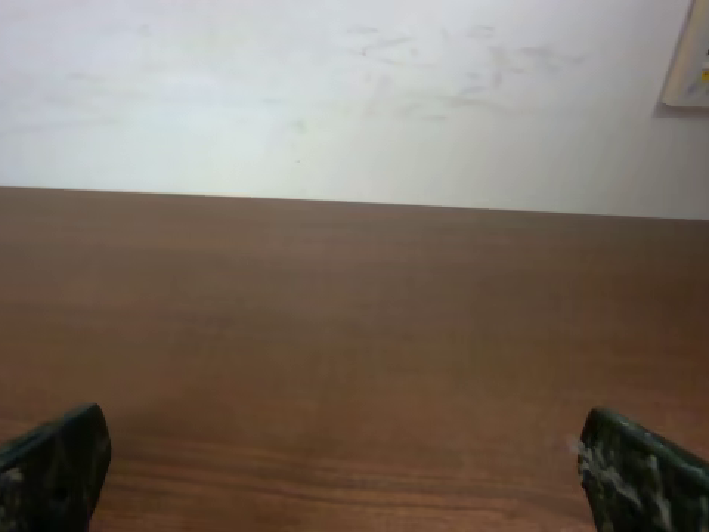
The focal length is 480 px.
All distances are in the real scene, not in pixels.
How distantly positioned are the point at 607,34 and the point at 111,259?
0.580 meters

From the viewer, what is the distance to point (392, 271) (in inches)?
18.98

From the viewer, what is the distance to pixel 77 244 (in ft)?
1.660

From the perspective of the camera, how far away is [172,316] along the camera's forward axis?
1.327 feet

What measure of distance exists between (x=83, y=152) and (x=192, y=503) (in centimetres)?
51.6

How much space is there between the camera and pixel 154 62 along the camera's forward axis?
0.550m

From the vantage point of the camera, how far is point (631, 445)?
0.080 m

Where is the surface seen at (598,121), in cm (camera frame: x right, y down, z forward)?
(28.9, -17.1, 57.0)

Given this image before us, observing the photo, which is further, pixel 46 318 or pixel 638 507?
pixel 46 318

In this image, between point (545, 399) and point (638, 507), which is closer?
point (638, 507)

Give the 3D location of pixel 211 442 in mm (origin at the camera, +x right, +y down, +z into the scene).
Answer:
(-89, 110, 295)

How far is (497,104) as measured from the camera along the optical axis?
1.849 feet

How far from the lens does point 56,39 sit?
0.541 meters

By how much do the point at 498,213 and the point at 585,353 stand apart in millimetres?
270

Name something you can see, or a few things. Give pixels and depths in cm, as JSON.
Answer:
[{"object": "pale wall", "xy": [316, 89], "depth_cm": 56.0}]

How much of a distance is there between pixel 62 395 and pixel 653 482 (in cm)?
35.4

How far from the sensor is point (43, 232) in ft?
1.728

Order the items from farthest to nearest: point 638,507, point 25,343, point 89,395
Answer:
point 25,343 → point 89,395 → point 638,507
